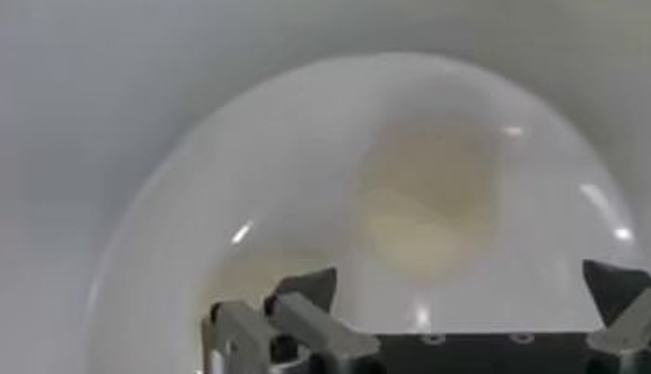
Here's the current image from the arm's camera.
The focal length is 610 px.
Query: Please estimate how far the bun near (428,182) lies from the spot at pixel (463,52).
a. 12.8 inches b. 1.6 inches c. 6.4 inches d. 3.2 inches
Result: d
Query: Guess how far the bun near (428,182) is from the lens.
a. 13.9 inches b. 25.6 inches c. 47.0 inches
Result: a
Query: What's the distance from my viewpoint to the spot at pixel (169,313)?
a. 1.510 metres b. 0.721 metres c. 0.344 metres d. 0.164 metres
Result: c
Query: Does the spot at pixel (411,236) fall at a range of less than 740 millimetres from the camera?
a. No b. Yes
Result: b
